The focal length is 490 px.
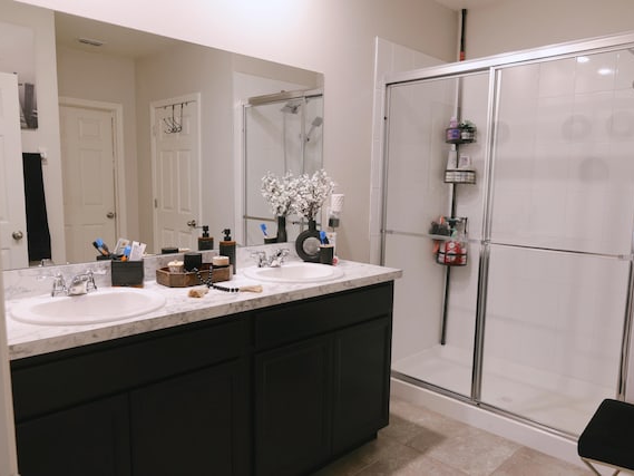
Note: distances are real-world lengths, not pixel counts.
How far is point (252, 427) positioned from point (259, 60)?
1.70m

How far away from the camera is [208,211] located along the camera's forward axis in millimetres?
2298

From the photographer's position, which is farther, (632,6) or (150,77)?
(632,6)

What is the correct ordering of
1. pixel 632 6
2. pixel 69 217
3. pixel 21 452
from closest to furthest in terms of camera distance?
pixel 21 452 < pixel 69 217 < pixel 632 6

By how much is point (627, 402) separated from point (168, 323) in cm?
178

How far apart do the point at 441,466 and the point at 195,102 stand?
2.04 meters

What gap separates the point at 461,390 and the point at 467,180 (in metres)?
1.36

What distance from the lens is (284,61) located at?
8.39 ft

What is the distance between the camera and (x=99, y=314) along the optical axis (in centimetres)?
172

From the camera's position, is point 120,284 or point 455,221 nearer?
point 120,284

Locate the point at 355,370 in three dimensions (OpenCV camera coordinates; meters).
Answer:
(0.18, 0.61, 2.25)

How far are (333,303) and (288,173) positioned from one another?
0.87 m

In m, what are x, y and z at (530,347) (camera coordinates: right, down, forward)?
(1.42, 0.73, 3.26)

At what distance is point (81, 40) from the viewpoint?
72.4 inches

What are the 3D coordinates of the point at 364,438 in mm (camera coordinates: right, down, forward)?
(231, 968, 2369)

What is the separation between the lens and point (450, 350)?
3597 millimetres

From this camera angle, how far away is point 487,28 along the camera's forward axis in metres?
3.44

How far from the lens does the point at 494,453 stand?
2442mm

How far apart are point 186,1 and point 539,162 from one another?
227cm

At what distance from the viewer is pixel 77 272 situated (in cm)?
187

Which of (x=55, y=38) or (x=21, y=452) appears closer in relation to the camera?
(x=21, y=452)

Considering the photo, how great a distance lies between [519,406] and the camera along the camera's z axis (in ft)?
9.37

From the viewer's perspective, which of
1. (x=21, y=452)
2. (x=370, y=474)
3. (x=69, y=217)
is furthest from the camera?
(x=370, y=474)
